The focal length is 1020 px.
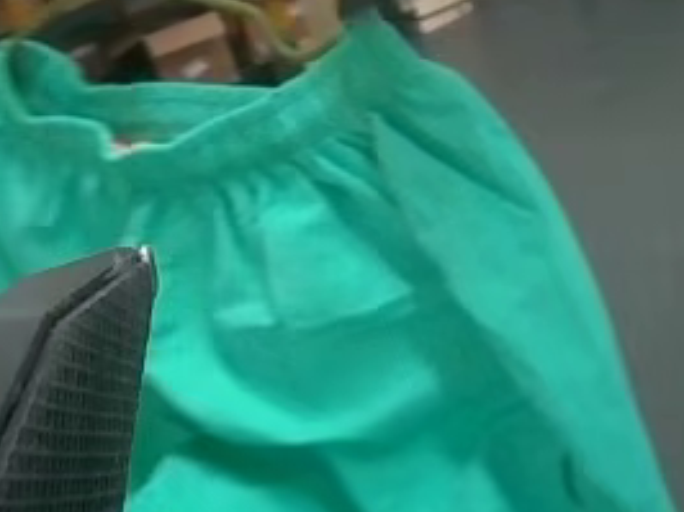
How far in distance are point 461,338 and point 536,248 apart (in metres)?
0.04

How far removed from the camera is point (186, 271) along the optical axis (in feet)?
1.35

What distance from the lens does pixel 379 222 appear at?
38.9cm

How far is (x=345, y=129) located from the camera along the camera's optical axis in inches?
15.30

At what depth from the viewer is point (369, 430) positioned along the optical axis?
0.39m

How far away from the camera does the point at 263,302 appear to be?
1.300 feet

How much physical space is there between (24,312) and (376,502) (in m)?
0.32

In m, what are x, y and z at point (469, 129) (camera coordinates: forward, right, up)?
(0.368, 0.047, 0.046)

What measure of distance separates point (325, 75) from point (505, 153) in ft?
0.24

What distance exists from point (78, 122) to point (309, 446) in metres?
0.15

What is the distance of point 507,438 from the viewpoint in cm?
37.9

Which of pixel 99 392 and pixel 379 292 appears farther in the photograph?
pixel 379 292

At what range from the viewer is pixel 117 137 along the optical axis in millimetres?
431

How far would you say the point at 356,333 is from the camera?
0.39 meters

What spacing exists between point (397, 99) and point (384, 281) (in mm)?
70

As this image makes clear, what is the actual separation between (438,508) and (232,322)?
10.6 centimetres

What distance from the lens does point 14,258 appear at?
414 millimetres

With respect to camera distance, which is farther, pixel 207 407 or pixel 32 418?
pixel 207 407

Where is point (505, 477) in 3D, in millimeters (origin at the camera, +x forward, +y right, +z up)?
(381, 61, -82)

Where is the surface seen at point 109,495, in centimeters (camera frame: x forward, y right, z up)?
(9.0, -2.0, -2.1)

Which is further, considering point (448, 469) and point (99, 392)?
point (448, 469)
